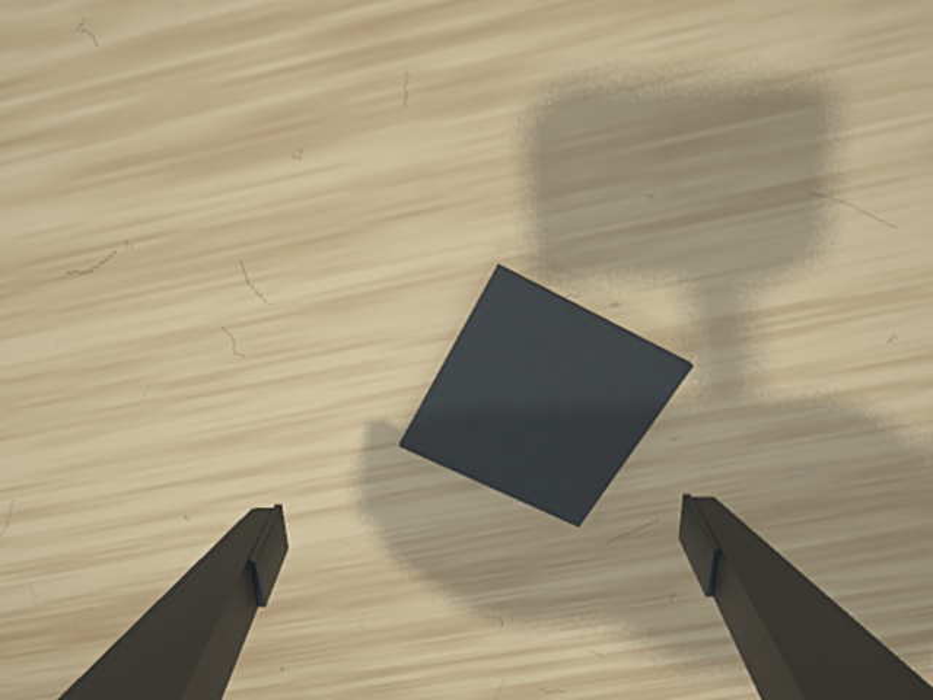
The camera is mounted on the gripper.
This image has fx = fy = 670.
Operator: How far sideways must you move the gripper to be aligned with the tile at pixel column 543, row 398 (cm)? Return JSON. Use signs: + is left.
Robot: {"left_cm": -1.7}
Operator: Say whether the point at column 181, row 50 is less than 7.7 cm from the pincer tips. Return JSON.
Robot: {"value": false}
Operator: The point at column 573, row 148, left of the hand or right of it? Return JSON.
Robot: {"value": "right"}
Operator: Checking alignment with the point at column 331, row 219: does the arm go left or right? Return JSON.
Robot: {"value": "left"}
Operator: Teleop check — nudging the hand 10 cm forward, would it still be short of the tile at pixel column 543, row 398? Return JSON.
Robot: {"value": false}
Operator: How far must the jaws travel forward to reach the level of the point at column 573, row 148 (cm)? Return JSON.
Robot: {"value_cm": 5.2}
